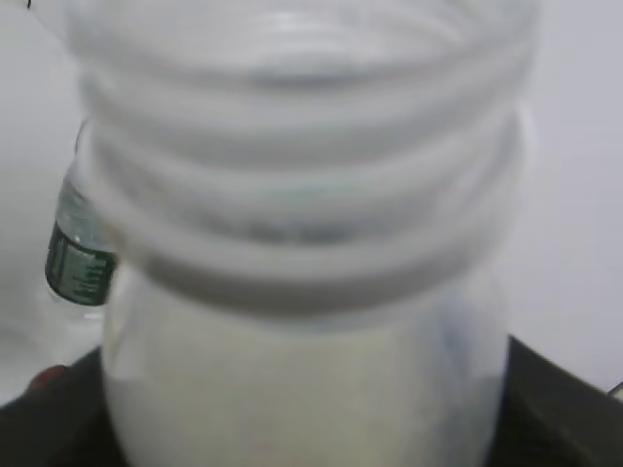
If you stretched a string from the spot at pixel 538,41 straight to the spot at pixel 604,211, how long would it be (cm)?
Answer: 11.9 cm
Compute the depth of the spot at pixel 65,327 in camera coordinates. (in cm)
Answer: 32.4 cm
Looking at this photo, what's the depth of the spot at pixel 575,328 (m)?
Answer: 0.332 m
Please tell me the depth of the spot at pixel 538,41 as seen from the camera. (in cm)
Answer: 31.9 cm
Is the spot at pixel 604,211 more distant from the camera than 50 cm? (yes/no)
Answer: No
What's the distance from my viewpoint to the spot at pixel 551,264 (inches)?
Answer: 13.1 in
